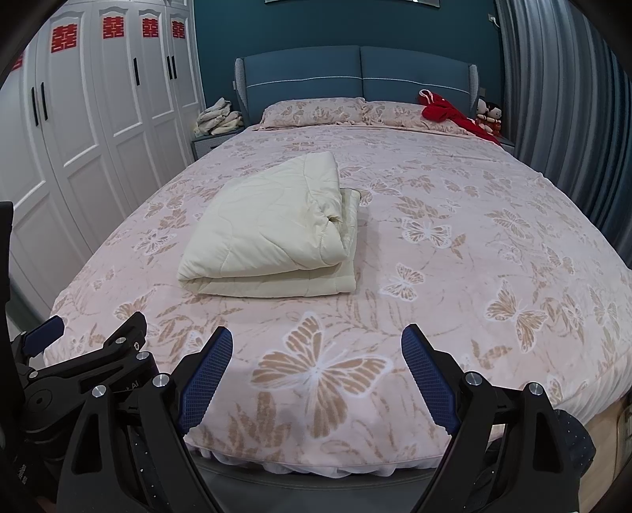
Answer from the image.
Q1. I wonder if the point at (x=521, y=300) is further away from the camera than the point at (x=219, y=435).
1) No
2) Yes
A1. 2

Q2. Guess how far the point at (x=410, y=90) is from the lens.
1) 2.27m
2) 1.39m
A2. 2

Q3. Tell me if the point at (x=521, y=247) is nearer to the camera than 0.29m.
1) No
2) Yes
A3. 1

